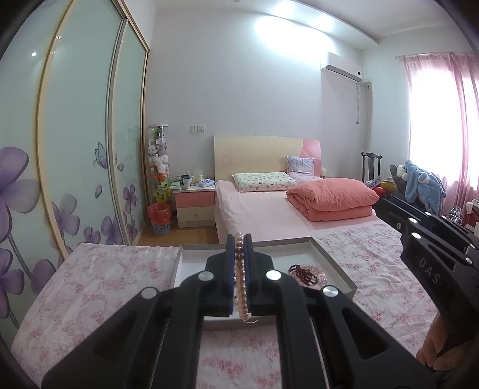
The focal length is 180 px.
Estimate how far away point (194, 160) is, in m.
2.205
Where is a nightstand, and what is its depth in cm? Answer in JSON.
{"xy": [195, 203], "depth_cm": 197.2}
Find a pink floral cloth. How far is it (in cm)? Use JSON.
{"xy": [98, 277], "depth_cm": 28.9}
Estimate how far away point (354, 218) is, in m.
1.288
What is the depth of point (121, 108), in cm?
129.4
